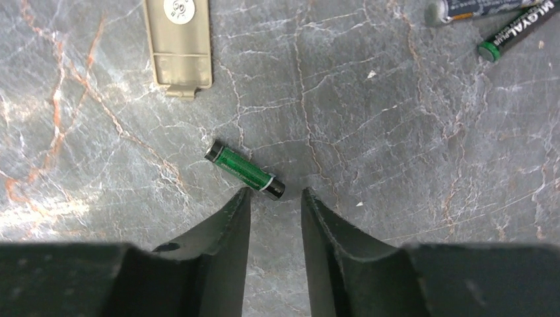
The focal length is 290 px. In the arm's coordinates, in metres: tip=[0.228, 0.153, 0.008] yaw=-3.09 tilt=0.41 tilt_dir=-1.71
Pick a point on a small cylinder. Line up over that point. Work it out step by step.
Small cylinder: at (263, 181)
Going straight down, the gripper lands at: (275, 191)
Offset right in the image ~ -0.007 m
Offset up in the image ~ 0.009 m
Image right, in the arm's axes = (cos(yaw), sin(yaw)) = (cos(-3.09), sin(-3.09)) = (-0.999, -0.052)
Image up, in the arm's axes = (-sin(yaw), cos(yaw)) = (0.052, -0.999)
Move = offset right * image right + offset up * image up = -0.007 * (-0.999, -0.052) + 0.009 * (0.052, -0.999) = (0.007, -0.009) m
New position = tip + move = (0.228, 0.153) + (0.007, -0.009) = (0.235, 0.144) m
Distance to move = sqrt(0.007**2 + (-0.009)**2) = 0.011 m
Already lined up (within 0.02 m)? 0.011 < 0.02, so yes
